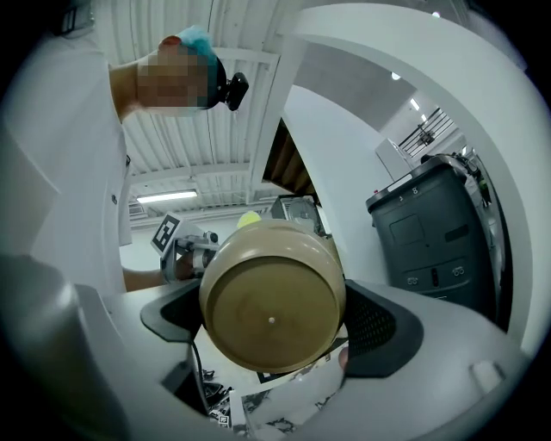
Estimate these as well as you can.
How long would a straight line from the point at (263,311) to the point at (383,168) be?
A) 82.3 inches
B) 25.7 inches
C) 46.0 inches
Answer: A
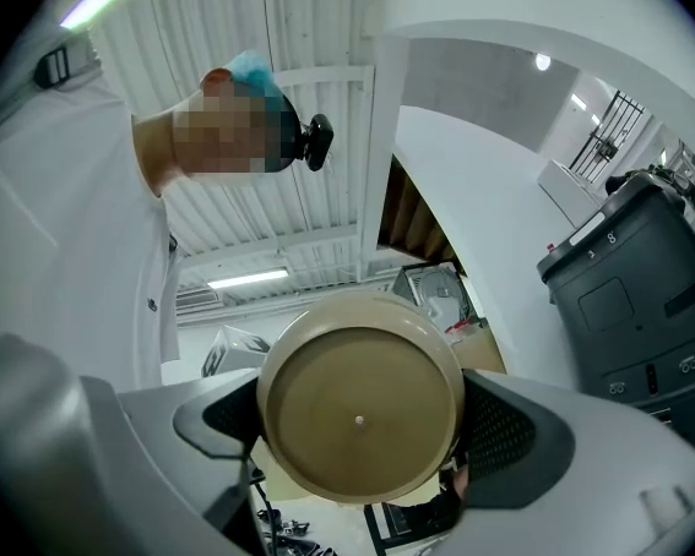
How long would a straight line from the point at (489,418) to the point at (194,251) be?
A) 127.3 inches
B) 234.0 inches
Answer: A
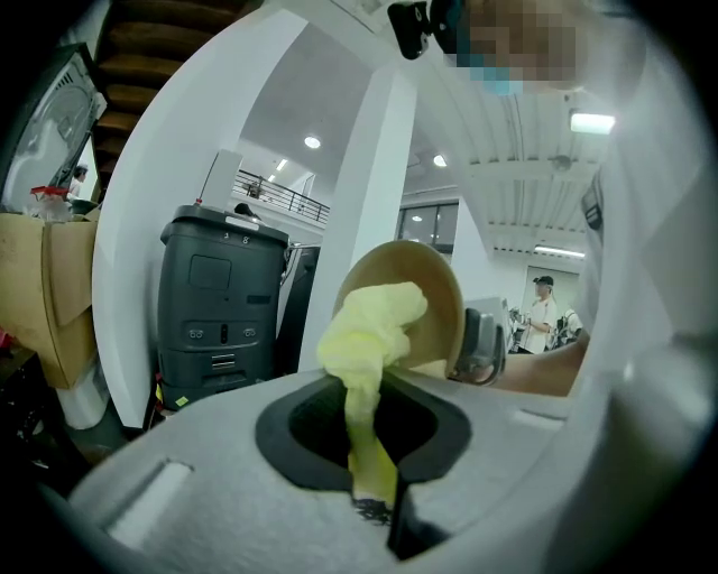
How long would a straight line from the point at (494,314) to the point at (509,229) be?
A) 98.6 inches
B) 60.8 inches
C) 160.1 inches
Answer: C
